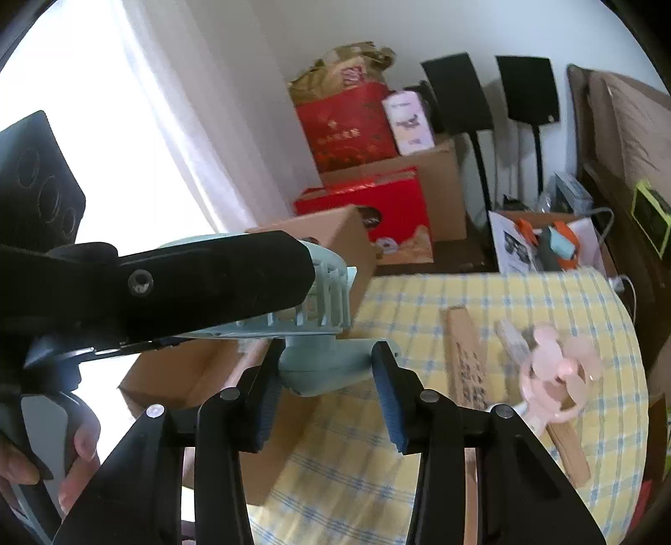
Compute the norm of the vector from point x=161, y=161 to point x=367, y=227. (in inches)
20.0
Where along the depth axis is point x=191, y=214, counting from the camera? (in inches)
18.5
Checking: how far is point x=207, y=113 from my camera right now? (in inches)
14.2
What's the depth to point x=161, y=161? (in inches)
15.8
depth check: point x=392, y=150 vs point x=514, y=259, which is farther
point x=392, y=150
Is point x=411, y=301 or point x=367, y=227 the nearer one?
point x=411, y=301
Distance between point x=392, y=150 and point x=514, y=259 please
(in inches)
16.1
